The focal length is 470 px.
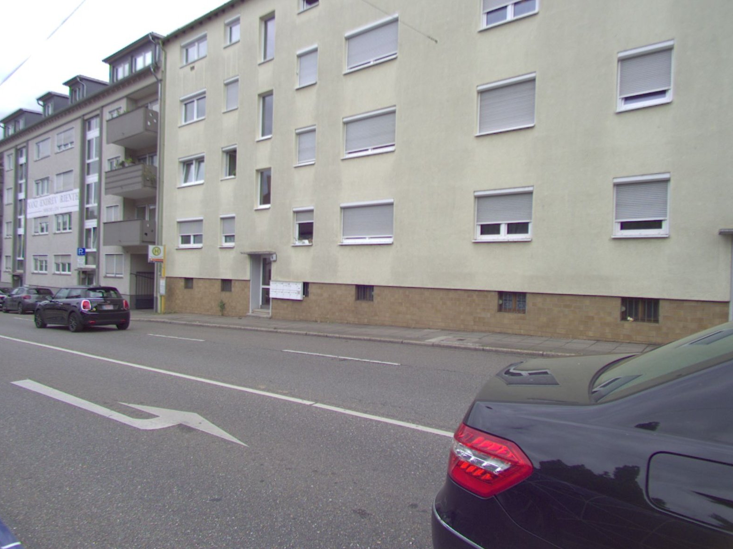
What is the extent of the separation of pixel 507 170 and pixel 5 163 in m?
43.5

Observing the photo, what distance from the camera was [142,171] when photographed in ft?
74.6

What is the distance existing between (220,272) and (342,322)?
7.08 meters

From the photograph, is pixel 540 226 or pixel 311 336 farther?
pixel 311 336

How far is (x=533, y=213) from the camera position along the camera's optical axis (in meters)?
12.4

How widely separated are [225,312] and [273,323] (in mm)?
3791

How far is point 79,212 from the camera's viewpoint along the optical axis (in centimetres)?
2911

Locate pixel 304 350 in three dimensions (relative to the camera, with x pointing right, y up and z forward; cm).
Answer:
(-139, -164, 1032)

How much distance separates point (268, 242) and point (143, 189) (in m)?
9.05

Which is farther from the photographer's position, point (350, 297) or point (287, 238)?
point (287, 238)

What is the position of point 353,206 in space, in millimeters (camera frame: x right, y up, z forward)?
(-459, 2232, 15900)

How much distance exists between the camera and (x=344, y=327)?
1525 centimetres

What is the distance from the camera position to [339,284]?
16233 millimetres

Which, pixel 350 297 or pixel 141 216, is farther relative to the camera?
pixel 141 216

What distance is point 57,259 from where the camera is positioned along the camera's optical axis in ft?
103

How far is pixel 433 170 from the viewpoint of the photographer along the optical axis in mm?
14087

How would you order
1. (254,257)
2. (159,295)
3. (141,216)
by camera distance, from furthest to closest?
(141,216) → (159,295) → (254,257)

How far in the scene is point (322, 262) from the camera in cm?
1664

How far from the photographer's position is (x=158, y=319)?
66.5ft

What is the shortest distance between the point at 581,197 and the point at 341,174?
774cm

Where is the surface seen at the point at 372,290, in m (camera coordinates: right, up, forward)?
(0.19, -0.50, 15.57)

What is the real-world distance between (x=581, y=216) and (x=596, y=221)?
36 cm

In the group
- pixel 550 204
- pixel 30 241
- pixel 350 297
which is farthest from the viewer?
pixel 30 241
